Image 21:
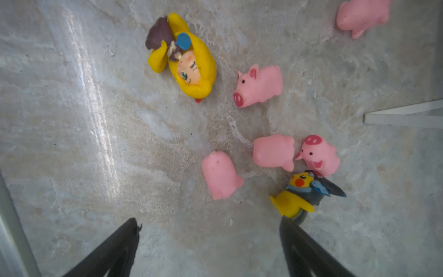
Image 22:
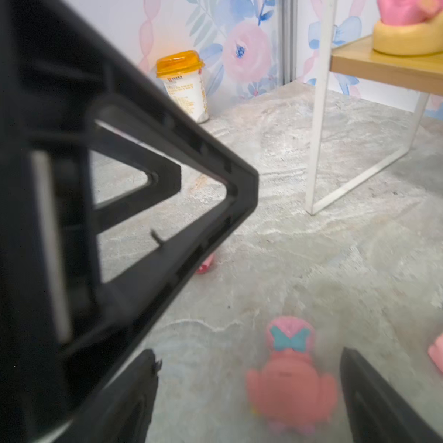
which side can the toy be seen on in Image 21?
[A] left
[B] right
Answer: B
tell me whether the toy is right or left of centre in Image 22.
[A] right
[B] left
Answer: A
